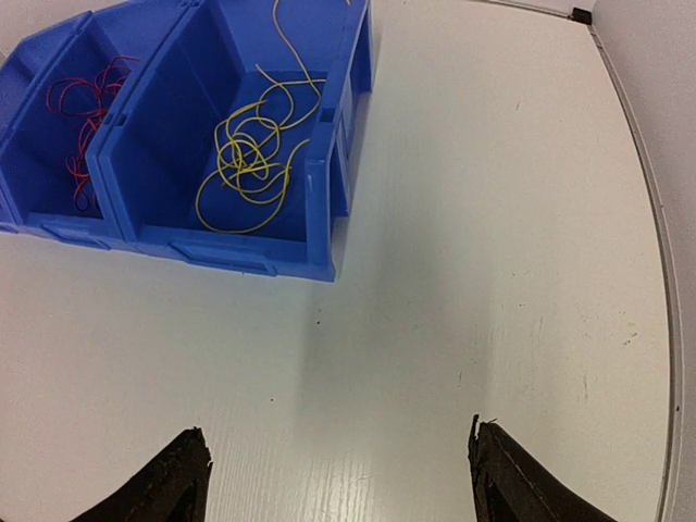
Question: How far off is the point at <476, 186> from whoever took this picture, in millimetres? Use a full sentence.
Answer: The camera is separated from the point at <476, 186> by 289 mm.

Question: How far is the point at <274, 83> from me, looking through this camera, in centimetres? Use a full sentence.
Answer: Relative to the camera, the point at <274, 83> sits at a depth of 34.4 cm.

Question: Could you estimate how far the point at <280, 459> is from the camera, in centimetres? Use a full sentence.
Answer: The point at <280, 459> lies at roughly 23.1 cm from the camera.

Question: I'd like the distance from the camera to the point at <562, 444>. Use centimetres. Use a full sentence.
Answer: Along the camera's viewing axis, the point at <562, 444> is 21.4 cm out.

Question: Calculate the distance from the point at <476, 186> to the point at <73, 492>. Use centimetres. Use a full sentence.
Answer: The segment joining the point at <476, 186> and the point at <73, 492> has a length of 44.0 cm.

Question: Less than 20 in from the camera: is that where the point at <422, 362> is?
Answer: Yep.

